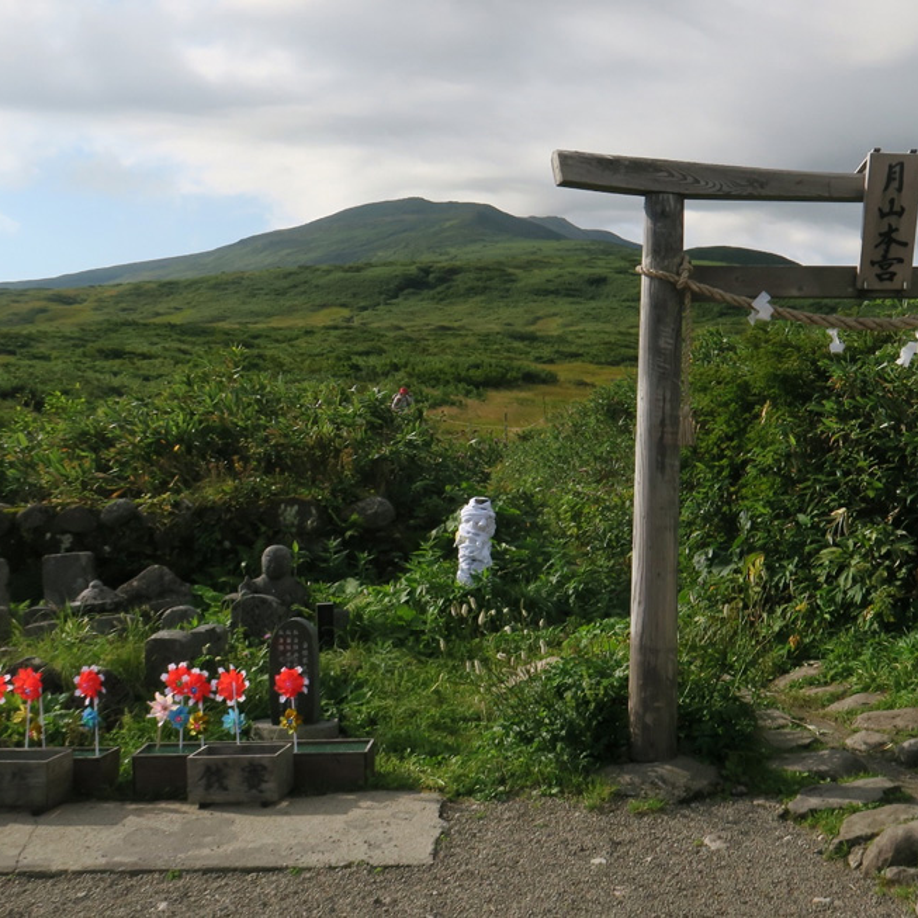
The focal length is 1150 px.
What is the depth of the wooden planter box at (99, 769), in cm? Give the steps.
Edges: (96, 751), (96, 798)
True size ≈ 22.7 cm
Size in the image = 798 - 751 = 47 px
Distance = focal length · true size / size in the image = 1150 · 22.7 / 47 = 555.4 cm
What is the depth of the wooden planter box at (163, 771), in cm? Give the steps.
Edges: (134, 794), (196, 746)
True size ≈ 37.1 cm
Size in the image = √((196 - 134)² + (794 - 746)²) = 78 px
Distance = focal length · true size / size in the image = 1150 · 37.1 / 78 = 547.0 cm
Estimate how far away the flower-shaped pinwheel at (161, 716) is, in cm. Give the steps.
Edges: (171, 695), (154, 741)
True size ≈ 23.9 cm
Size in the image = √((171 - 154)² + (741 - 695)²) = 49 px
Distance = focal length · true size / size in the image = 1150 · 23.9 / 49 = 560.9 cm
